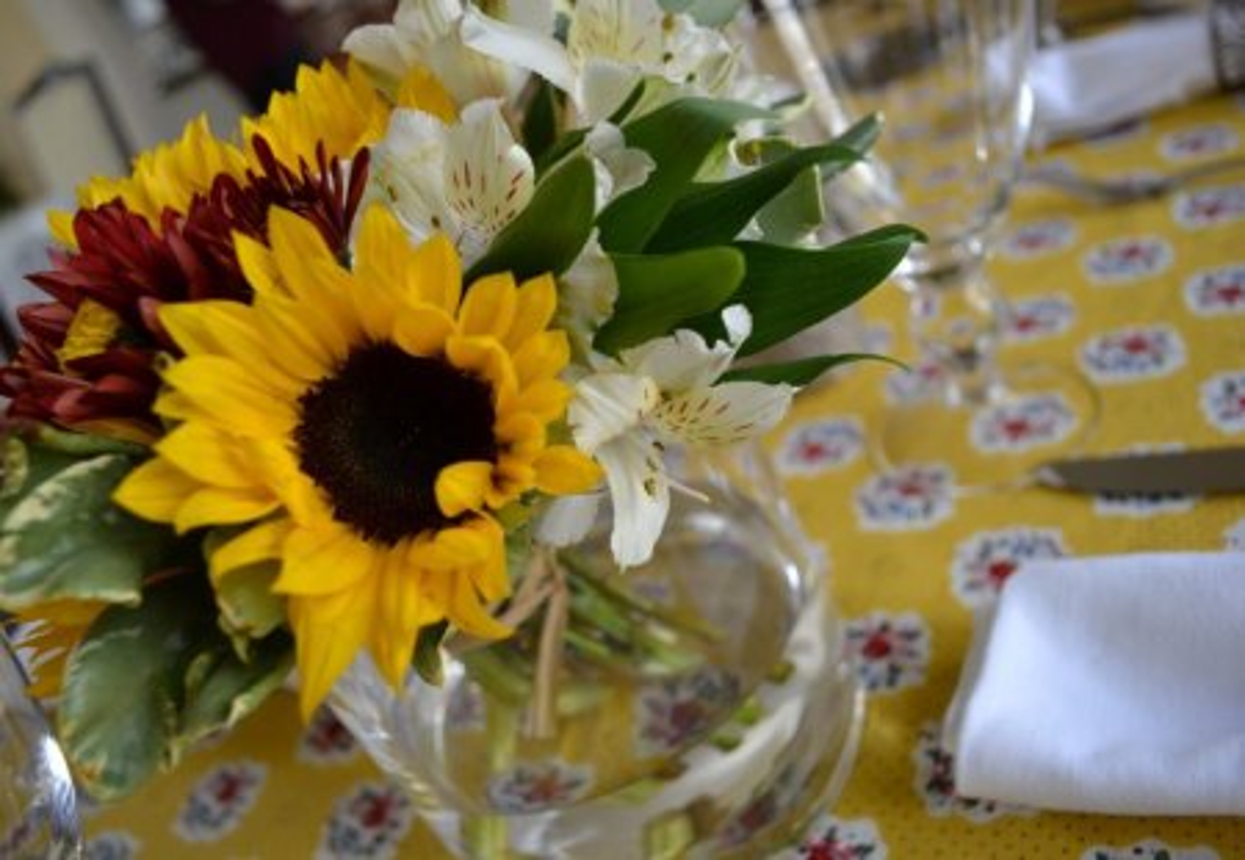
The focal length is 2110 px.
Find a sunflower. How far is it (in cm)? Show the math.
Location: (361, 435)
Endpoints: (305, 712), (377, 208)
Size in pixels = √((377 − 305)² + (712 − 208)²) = 509 px
Physical size ≈ 11.7 cm
Distance from the camera = focal length × physical size ÷ size in pixels = 2110 × 11.7 ÷ 509 = 48.5 cm
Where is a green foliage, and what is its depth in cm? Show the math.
Location: (156, 687)
Endpoints: (67, 756), (283, 634)
Size in pixels = √((283 − 67)² + (756 − 634)²) = 248 px
Physical size ≈ 5.7 cm
Distance from the camera = focal length × physical size ÷ size in pixels = 2110 × 5.7 ÷ 248 = 48.5 cm
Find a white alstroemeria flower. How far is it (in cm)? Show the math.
Location: (665, 418)
Endpoints: (557, 529), (748, 316)
Size in pixels = √((748 − 557)² + (529 − 316)²) = 286 px
Physical size ≈ 6.9 cm
Distance from the camera = focal length × physical size ÷ size in pixels = 2110 × 6.9 ÷ 286 = 50.9 cm
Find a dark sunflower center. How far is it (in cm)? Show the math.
Location: (391, 438)
Endpoints: (330, 501), (457, 371)
Size in pixels = √((457 − 330)² + (501 − 371)²) = 182 px
Physical size ≈ 4.3 cm
Distance from the camera = focal length × physical size ÷ size in pixels = 2110 × 4.3 ÷ 182 = 49.9 cm
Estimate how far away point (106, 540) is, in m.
0.479
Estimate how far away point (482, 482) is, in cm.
48.0
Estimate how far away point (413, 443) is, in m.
0.501
